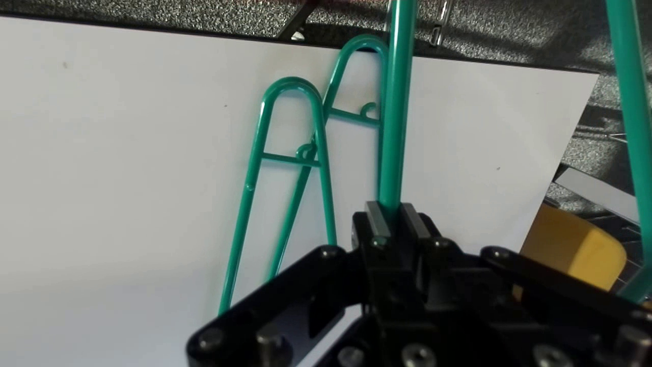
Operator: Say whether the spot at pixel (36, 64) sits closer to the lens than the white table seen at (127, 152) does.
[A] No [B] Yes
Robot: B
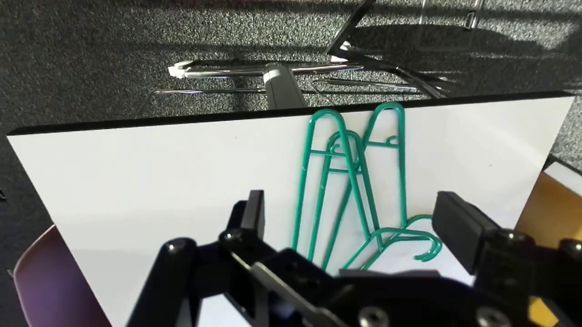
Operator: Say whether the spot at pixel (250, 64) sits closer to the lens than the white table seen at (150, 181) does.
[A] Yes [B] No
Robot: B
